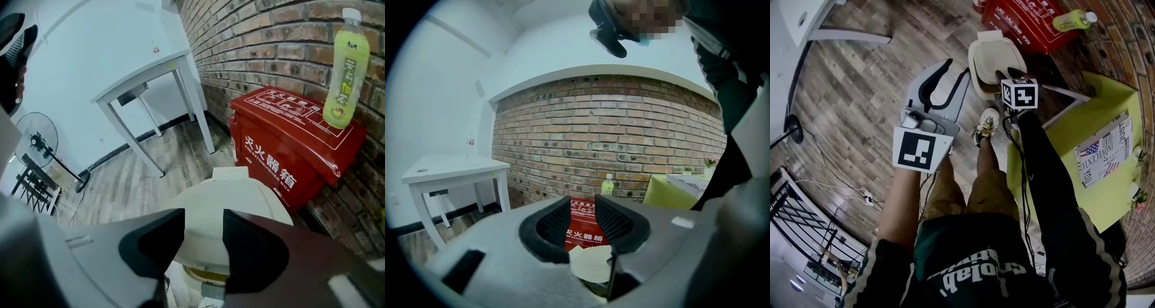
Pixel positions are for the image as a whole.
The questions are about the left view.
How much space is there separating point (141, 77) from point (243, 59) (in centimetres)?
50.9

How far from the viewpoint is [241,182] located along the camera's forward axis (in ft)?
0.842

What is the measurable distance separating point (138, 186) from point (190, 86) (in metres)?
0.915

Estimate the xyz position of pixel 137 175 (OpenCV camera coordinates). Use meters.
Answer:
(-0.561, 0.215, 1.071)

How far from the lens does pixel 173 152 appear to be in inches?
44.47

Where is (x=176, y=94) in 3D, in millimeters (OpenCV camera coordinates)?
(-218, -760, 1323)

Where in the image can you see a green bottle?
[345, 67]

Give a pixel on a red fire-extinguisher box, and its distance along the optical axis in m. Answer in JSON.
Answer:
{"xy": [293, 149], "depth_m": 0.159}

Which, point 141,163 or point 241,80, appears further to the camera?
point 141,163

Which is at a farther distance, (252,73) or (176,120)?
(176,120)

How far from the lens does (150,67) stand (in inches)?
18.17

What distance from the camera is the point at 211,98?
1083 mm

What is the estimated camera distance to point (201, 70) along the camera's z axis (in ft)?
3.136

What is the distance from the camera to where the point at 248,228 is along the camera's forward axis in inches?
2.31

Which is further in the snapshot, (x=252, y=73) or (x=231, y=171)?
(x=252, y=73)

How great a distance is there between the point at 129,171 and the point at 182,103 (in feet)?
3.489

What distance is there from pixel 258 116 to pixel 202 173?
652 millimetres

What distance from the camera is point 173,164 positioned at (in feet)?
3.295

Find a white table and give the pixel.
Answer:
[146, 84]

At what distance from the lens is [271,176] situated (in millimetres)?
274
